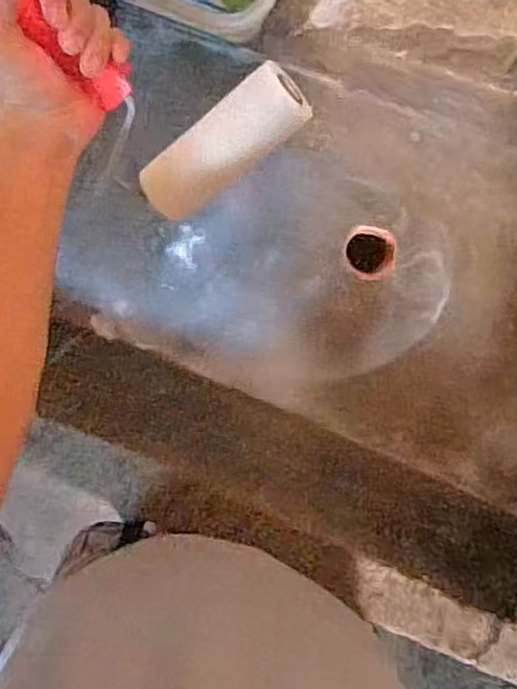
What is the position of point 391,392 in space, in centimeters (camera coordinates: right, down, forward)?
(14.8, 5.2, 74.2)

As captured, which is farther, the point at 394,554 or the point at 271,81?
the point at 394,554

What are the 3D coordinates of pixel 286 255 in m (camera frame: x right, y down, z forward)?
(0.032, -0.102, 0.744)

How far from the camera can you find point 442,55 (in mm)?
597

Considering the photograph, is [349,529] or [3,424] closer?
[3,424]

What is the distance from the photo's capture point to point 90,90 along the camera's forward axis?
1.306 feet

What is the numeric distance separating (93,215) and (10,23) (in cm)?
40.7

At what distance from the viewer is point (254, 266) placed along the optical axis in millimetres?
746

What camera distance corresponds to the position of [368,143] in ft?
2.37

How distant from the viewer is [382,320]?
74.2 centimetres

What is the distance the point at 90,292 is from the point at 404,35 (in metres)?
0.43

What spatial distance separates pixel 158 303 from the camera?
0.75 m

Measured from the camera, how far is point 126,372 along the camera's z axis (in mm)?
666

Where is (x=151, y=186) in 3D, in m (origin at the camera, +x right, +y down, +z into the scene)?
(-0.081, -0.119, 0.478)

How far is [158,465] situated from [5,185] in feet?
1.08

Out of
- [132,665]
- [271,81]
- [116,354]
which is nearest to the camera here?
[132,665]

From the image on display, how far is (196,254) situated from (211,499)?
0.28 m

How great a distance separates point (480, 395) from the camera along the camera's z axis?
731mm

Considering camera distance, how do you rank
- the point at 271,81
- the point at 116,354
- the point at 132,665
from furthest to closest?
the point at 116,354, the point at 271,81, the point at 132,665

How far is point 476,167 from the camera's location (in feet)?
2.40

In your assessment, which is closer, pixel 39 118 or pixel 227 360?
pixel 39 118

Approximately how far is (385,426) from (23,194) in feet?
1.63

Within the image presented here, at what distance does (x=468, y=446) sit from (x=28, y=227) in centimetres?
54.1
